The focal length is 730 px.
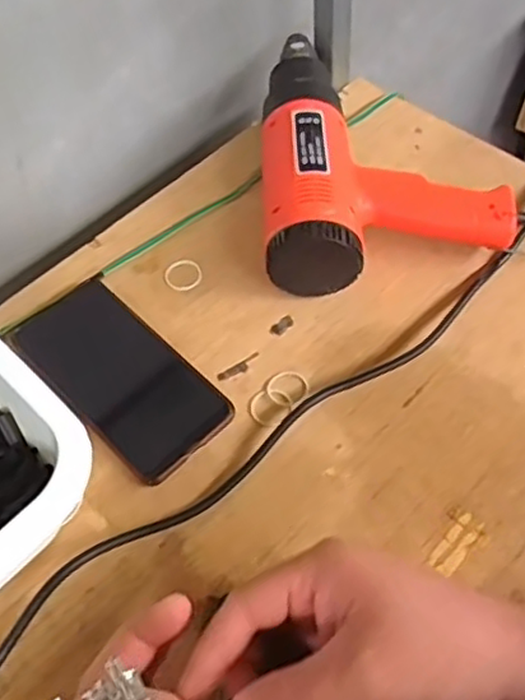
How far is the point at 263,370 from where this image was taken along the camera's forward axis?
0.525 metres

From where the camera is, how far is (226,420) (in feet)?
1.642

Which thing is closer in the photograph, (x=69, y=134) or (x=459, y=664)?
(x=459, y=664)

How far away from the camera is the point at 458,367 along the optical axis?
1.699 feet

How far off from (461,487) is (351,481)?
0.070m

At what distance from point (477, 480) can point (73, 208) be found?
0.418 metres

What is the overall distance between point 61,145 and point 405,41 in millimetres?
560

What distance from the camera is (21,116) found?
0.564m

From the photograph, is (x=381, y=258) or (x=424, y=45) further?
(x=424, y=45)

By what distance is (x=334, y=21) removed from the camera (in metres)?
0.643

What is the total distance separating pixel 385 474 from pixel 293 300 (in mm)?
156

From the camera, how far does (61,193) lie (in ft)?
2.102

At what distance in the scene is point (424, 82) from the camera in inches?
40.60

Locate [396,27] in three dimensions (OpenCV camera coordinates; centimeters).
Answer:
(17.6, -42.3, 93.2)

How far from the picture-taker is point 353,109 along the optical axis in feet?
2.275

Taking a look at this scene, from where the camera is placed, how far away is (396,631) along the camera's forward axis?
0.308 meters

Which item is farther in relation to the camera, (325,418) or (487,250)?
(487,250)

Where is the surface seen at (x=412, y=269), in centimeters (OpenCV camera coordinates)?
(11.7, -6.3, 56.5)

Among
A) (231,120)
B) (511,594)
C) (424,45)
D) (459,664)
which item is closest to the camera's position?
(459,664)

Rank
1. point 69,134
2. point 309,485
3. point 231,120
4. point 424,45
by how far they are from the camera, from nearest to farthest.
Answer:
point 309,485
point 69,134
point 231,120
point 424,45

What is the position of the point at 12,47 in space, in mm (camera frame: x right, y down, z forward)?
(-182, -220, 530)

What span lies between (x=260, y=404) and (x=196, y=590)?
0.128m

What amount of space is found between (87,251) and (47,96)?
12.6 centimetres
